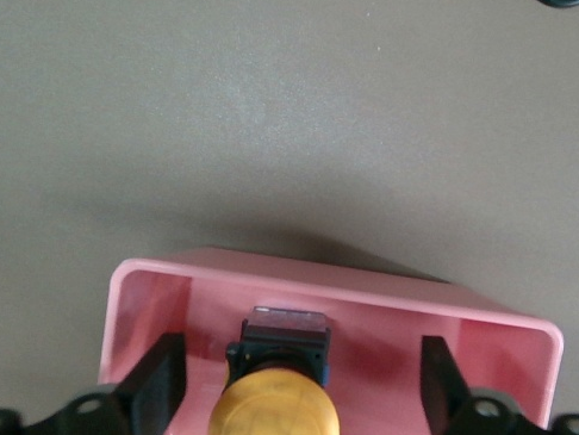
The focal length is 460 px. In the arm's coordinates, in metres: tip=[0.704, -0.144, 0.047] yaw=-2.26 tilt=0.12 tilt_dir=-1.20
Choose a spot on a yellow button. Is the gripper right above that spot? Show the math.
Yellow button: at (276, 421)
Going straight down, the gripper lands at: (307, 352)
Gap right in the picture ≈ -0.009 m
Gap up in the picture ≈ -0.008 m
Picture right, in the arm's axes = (cos(yaw), sin(yaw)) = (cos(-2.26), sin(-2.26)) = (-0.636, -0.772)
Picture up, in the arm's axes = (-sin(yaw), cos(yaw)) = (0.772, -0.636)
Move = gap right × picture right + gap up × picture up = -0.009 × (-0.636, -0.772) + (-0.008) × (0.772, -0.636) = (0.000, 0.012) m
Goal = tip + move = (0.704, -0.144) + (0.000, 0.012) = (0.704, -0.132) m
Distance to move = √(0.000² + 0.012²) = 0.012 m
Lined up (within 0.02 m)? 0.012 < 0.02, so yes
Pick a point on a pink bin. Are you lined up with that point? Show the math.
Pink bin: at (347, 296)
Going straight down, the gripper lands at: (307, 352)
Gap right in the picture ≈ 0.014 m
Gap up in the picture ≈ 0.023 m
Picture right, in the arm's axes = (cos(yaw), sin(yaw)) = (cos(-2.26), sin(-2.26)) = (-0.636, -0.772)
Picture up, in the arm's axes = (-sin(yaw), cos(yaw)) = (0.772, -0.636)
Move = gap right × picture right + gap up × picture up = 0.014 × (-0.636, -0.772) + 0.023 × (0.772, -0.636) = (0.009, -0.025) m
Goal = tip + move = (0.704, -0.144) + (0.009, -0.025) = (0.713, -0.169) m
Distance to move = √(0.009² + (-0.025)²) = 0.027 m
Lined up (within 0.02 m)? 0.027 ≥ 0.02, so no
